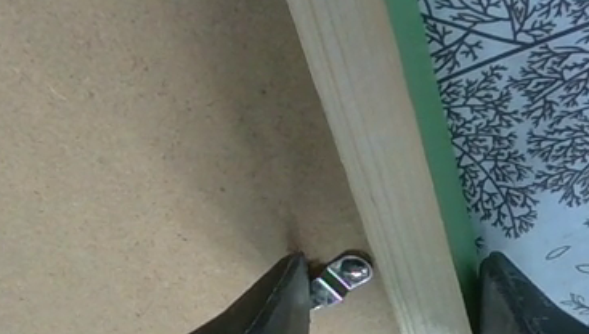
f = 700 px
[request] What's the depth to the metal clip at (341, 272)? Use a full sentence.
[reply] Seen from the camera, the metal clip at (341, 272) lies at a depth of 160 mm.
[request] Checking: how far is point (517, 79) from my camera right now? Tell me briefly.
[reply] Measured from the camera, point (517, 79) is 123 mm away.
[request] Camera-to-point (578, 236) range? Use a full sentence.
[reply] The distance from the camera to point (578, 236) comes out to 138 mm.
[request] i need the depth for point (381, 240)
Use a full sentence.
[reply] Seen from the camera, point (381, 240) lies at a depth of 137 mm.
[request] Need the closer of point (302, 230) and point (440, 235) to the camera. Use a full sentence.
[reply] Comparing point (302, 230) and point (440, 235), the smaller distance from the camera belongs to point (440, 235).
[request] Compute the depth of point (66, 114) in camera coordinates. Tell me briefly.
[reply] By my estimate, point (66, 114) is 153 mm from the camera.
